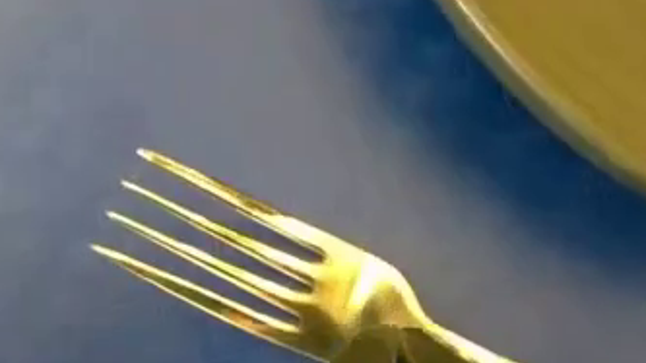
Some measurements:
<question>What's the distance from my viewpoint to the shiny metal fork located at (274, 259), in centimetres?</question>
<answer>It's 15.1 centimetres away.</answer>
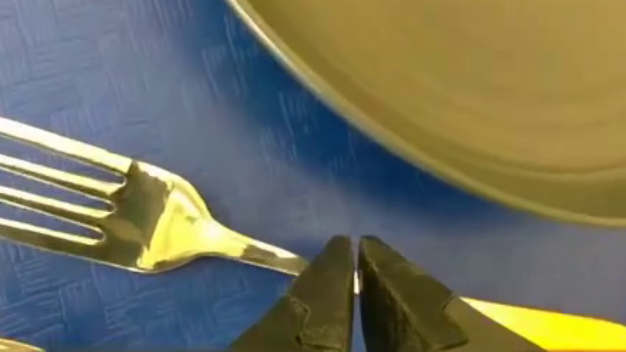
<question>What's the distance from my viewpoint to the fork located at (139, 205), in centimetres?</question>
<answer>It's 12.2 centimetres away.</answer>
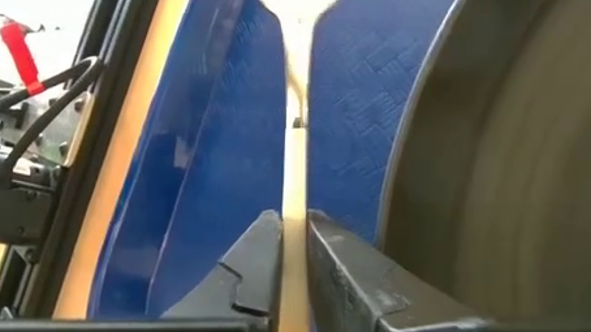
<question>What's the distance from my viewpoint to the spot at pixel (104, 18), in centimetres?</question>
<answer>It's 29.5 centimetres away.</answer>
